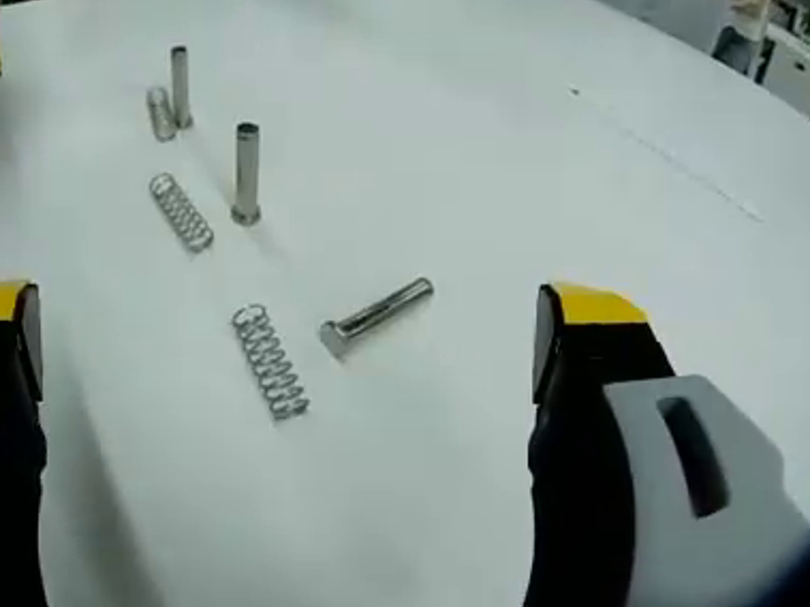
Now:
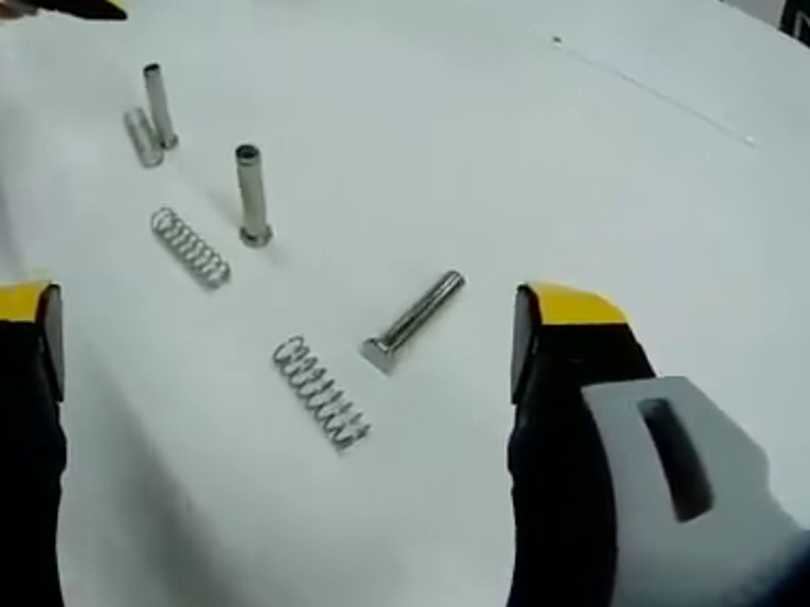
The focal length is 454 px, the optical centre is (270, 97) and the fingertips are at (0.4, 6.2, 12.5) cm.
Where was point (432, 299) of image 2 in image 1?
[397, 300]
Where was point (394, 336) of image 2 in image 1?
[353, 324]
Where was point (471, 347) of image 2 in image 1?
[427, 351]
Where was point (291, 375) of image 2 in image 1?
[246, 340]
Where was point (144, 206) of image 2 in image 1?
[148, 171]
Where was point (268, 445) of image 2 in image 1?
[209, 401]
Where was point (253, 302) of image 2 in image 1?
[230, 271]
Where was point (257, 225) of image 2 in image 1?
[248, 204]
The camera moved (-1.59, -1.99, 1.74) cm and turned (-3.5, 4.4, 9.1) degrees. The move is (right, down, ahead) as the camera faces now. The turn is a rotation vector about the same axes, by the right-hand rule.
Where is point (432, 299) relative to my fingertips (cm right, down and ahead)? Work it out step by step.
Same point in image 1: (397, 300)
Lens distortion: too large to triangulate
Depth ≈ 18.2 cm
Right of the camera ≈ 7.4 cm
Down from the camera ≈ 9.2 cm
Offset = (right, down, depth) - fingertips = (7.4, 9.2, 18.2) - (0.4, 6.2, 12.5) = (7.0, 3.0, 5.7) cm
If I closed now, would that point be between the fingertips? no
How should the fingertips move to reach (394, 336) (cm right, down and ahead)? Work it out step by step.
Same point in image 1: (353, 324)
Lens distortion: too large to triangulate
Depth ≈ 16.8 cm
Right of the camera ≈ 5.2 cm
Down from the camera ≈ 10.1 cm
Offset = (right, down, depth) - fingertips = (5.2, 10.1, 16.8) - (0.4, 6.2, 12.5) = (4.8, 3.9, 4.3) cm
If I closed now, would that point be between the fingertips? no
